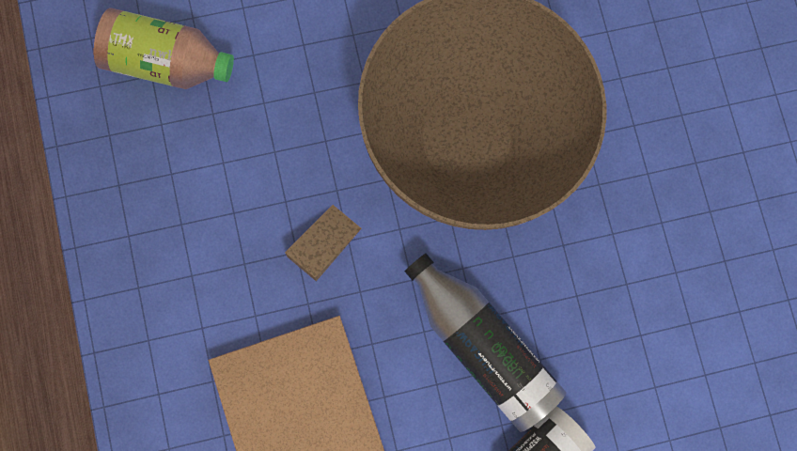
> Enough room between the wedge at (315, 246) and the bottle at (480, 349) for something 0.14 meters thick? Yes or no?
no
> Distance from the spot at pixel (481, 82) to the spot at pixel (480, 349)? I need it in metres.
0.30
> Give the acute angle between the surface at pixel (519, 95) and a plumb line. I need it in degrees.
40
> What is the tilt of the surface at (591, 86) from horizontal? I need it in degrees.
81
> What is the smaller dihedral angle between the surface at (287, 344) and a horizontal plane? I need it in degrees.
0
